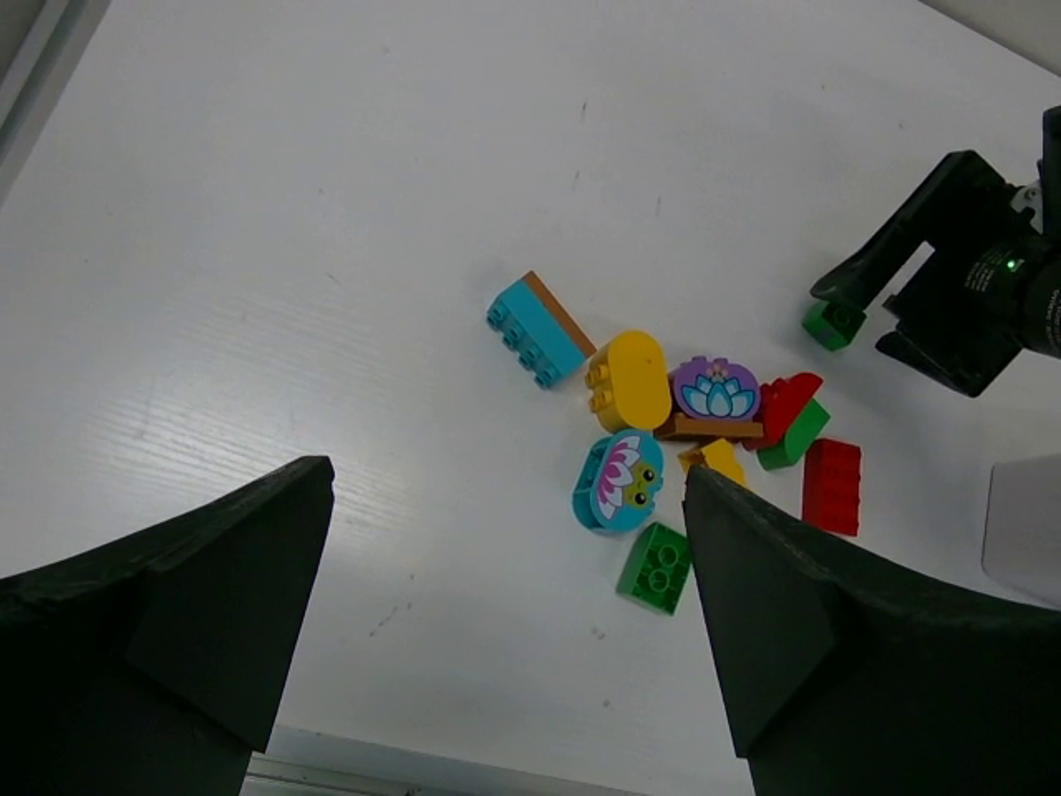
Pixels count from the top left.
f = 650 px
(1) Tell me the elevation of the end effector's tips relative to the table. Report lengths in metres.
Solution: approximately 0.238m
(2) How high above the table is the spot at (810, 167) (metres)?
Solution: approximately 0.000m
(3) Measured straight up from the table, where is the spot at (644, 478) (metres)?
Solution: approximately 0.032m
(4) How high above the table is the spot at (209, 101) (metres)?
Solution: approximately 0.000m
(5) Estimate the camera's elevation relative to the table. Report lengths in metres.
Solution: approximately 0.384m
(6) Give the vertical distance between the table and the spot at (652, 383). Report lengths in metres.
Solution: approximately 0.032m
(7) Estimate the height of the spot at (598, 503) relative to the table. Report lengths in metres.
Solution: approximately 0.031m
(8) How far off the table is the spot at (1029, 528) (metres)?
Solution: approximately 0.036m
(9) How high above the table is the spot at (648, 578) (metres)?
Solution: approximately 0.022m
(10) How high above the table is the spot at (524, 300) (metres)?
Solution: approximately 0.031m
